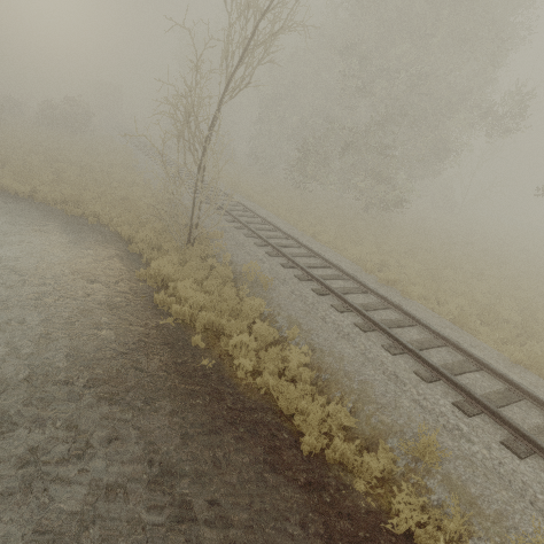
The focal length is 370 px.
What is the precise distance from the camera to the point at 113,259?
1180cm

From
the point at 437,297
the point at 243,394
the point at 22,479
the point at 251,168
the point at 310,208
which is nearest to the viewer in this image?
the point at 22,479

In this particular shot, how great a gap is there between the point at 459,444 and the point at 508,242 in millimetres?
25586

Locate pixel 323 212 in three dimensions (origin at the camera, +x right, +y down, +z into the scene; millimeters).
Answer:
(3194, -3670, 23717)

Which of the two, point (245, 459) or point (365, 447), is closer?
point (245, 459)

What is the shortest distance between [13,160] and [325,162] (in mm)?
18057

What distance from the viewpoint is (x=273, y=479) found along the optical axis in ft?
18.2

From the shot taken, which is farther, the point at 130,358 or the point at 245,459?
the point at 130,358

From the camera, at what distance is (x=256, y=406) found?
6.93m

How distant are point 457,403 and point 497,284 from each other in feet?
38.0

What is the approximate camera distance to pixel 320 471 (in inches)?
231

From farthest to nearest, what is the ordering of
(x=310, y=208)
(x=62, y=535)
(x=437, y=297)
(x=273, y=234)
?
(x=310, y=208) > (x=273, y=234) > (x=437, y=297) > (x=62, y=535)

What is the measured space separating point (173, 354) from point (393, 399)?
4.66 metres

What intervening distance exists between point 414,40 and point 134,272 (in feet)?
57.6

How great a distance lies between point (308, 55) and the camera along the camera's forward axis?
28.3 metres

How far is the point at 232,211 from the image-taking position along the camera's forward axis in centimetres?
1810

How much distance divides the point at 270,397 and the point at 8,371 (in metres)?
4.92

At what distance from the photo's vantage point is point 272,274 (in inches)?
468

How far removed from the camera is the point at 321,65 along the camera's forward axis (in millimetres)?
29252

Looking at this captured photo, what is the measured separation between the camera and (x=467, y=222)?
33.1 m

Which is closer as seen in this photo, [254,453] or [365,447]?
[254,453]

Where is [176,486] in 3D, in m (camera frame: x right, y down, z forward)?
(-1.40, 3.13, 5.11)

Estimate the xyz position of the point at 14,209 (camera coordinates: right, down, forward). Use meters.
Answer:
(-10.11, -2.42, 14.23)
